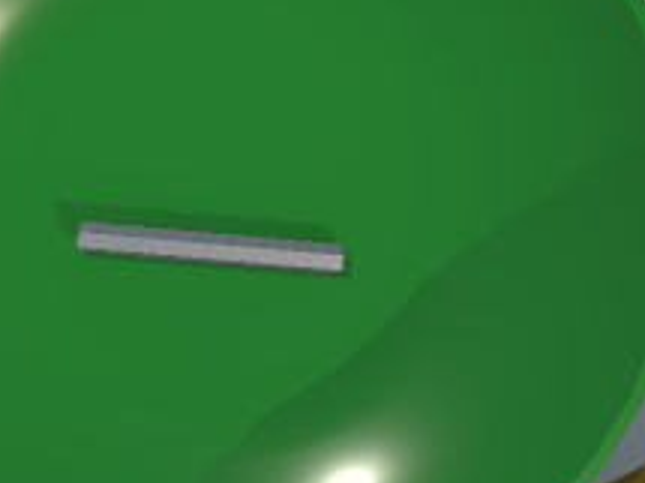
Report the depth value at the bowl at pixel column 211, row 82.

20.8 centimeters

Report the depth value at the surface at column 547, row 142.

20.8 centimeters

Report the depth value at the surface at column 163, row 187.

21.3 centimeters

